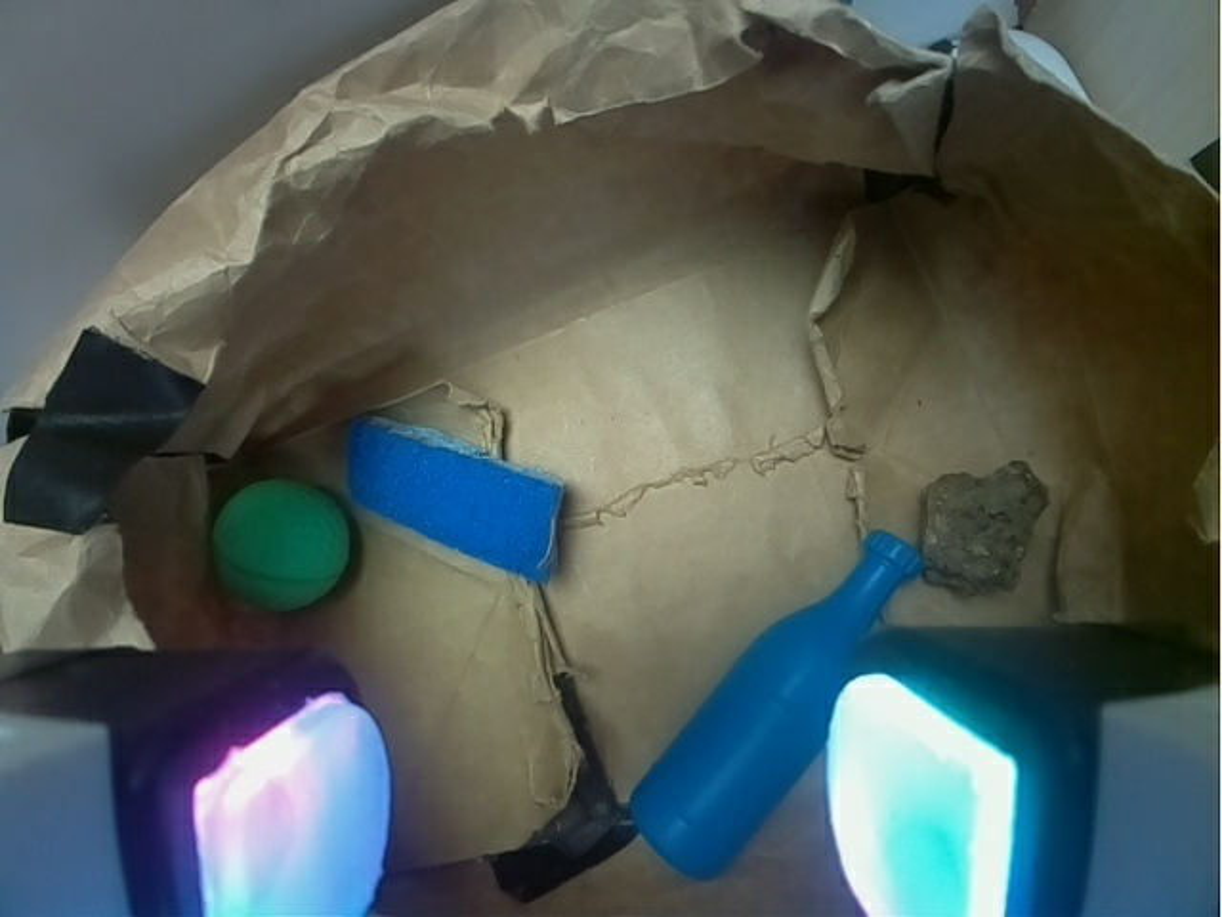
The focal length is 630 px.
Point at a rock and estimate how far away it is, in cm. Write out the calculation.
Pixel: (978, 516)
Edge pixels: (985, 478), (985, 591)
Span in pixels = 591 − 478 = 113 px
True span ≈ 3.2 cm
Distance from the camera = focal length × true span / span in pixels = 630 × 3.2 / 113 = 17.8 cm
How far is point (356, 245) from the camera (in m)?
0.171
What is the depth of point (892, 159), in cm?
13.9
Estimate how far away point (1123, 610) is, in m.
0.165
